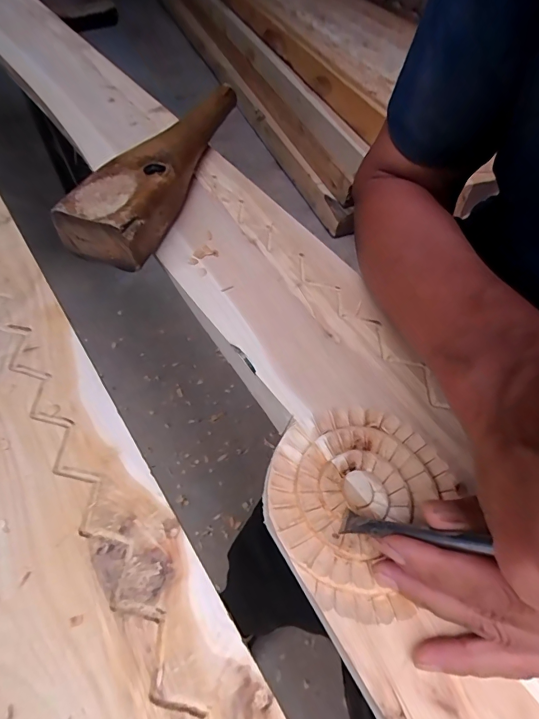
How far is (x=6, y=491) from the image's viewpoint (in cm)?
22.6

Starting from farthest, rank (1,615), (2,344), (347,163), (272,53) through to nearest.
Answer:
(272,53) > (347,163) > (2,344) > (1,615)

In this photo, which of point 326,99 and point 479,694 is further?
point 326,99

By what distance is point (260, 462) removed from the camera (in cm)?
86.4

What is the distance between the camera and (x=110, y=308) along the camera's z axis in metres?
1.039

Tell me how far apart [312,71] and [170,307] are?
95.4cm

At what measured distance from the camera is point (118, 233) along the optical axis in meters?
0.285

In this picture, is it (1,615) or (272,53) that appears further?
(272,53)

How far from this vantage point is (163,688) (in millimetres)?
185

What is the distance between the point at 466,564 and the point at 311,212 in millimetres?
1359

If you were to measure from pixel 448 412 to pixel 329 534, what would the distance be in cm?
11.8

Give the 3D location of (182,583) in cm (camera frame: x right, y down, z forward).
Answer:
(-4.6, 11.7, 20.7)

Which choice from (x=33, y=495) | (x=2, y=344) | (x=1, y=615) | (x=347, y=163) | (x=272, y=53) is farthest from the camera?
(x=272, y=53)

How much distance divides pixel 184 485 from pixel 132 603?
0.644 m

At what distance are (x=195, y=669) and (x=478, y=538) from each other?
146 millimetres

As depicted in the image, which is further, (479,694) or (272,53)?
(272,53)

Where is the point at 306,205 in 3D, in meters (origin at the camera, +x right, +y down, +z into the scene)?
(0.134, -0.555, 1.423)

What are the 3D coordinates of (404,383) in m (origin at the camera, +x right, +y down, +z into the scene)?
(0.097, 0.017, 0.284)

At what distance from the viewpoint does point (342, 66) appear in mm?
1268

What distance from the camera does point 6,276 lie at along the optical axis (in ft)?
1.023

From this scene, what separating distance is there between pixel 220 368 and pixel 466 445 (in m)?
0.759

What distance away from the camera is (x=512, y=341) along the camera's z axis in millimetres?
186

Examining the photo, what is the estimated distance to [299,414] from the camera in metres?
0.265
